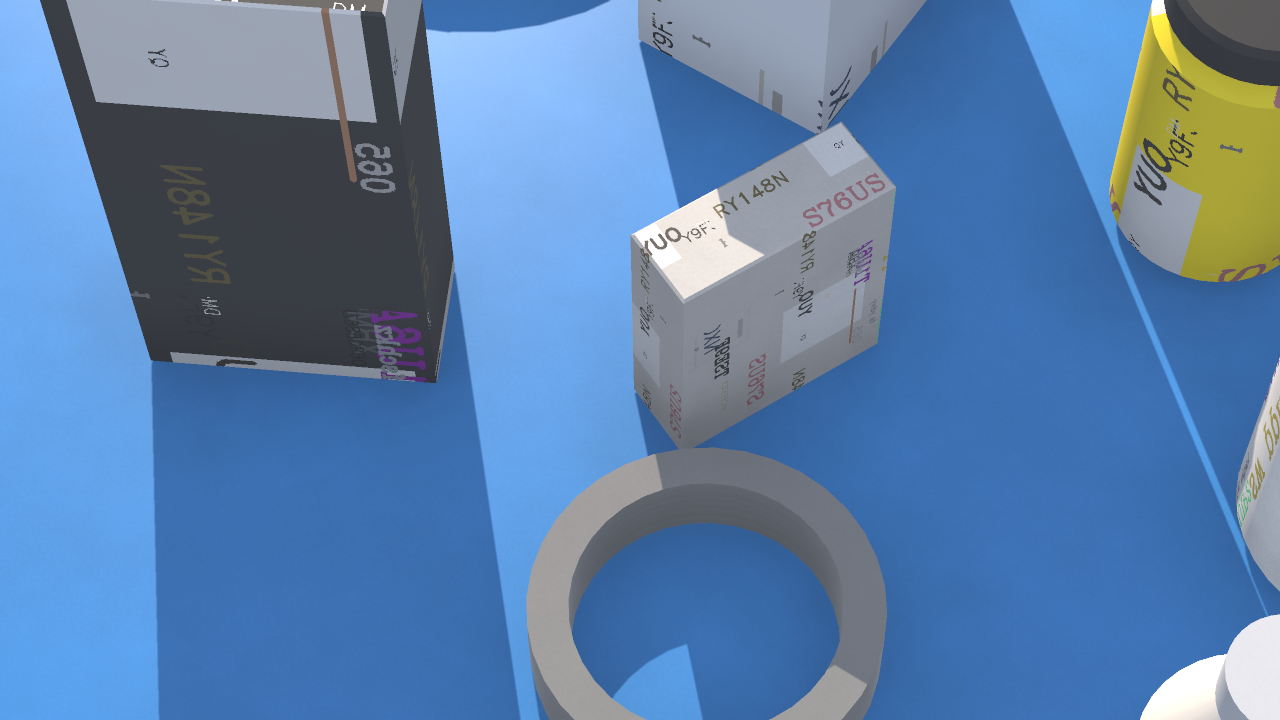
<question>Depth estimate for the box @ [760, 285], please. Report lengths in centimeters. Number only.</question>
<answer>77.2</answer>
<question>Depth estimate for the surface at [1261, 718], please. Report lengths in centimeters. Number only.</question>
<answer>61.0</answer>
<question>Depth estimate for the surface at [721, 578], please. Report lengths in centimeters. Number only.</question>
<answer>80.5</answer>
<question>Depth estimate for the surface at [1269, 240], please. Report lengths in centimeters. Number only.</question>
<answer>83.3</answer>
<question>Depth estimate for the surface at [668, 395], please. Report lengths in centimeters. Number only.</question>
<answer>80.9</answer>
<question>Depth estimate for the surface at [546, 676], please. Report lengths in centimeters. Number only.</question>
<answer>76.4</answer>
